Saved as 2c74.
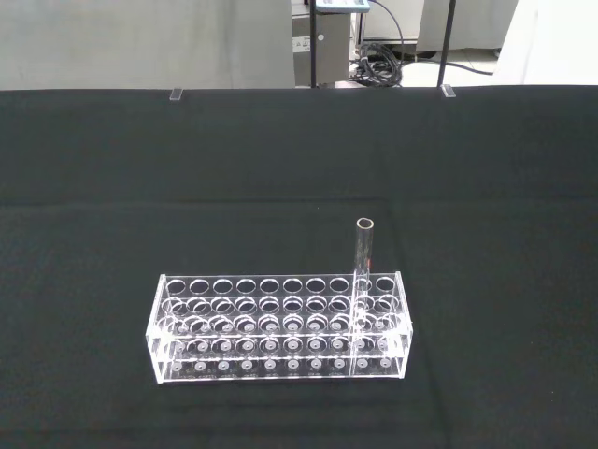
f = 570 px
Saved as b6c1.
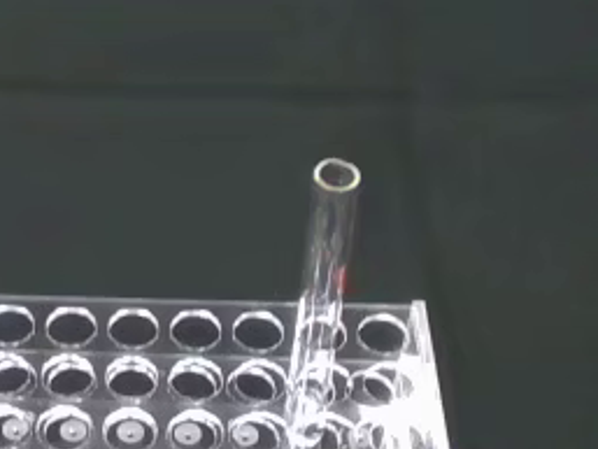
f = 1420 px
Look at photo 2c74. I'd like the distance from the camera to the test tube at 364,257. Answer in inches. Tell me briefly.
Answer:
Somewhere near 21.9 inches.
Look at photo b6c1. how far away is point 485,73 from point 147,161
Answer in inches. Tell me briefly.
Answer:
Somewhere around 7.8 inches.
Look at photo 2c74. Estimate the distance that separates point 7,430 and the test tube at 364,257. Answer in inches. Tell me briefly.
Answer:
Roughly 14.7 inches in a straight line.
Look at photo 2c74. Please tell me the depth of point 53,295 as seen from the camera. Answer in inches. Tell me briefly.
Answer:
That's 26.3 inches.
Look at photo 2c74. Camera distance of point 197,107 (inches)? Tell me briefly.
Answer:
Estimated at 39.5 inches.
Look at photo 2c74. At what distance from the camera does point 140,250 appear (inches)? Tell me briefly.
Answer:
Roughly 28.6 inches from the viewpoint.
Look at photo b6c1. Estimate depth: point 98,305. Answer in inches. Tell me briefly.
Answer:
Looks like 21.8 inches.
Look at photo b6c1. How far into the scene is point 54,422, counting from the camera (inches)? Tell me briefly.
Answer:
Approximately 21.1 inches.
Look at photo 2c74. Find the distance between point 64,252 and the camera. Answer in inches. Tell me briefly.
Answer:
Close to 28.4 inches.
